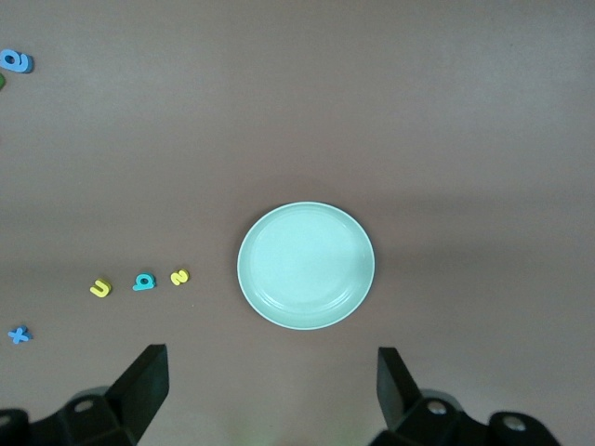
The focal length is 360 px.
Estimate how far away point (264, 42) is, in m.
0.460
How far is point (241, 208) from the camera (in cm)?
51.9
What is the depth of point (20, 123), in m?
0.477
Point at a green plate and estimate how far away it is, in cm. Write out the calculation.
Position in the image: (305, 266)
Opposite edges: (237, 266), (375, 266)
Size in the image = 375 - 237 = 138 px
Actual size: about 19.9 cm
Depth = focal length * actual size / size in the image = 360 * 19.9 / 138 = 51.9 cm
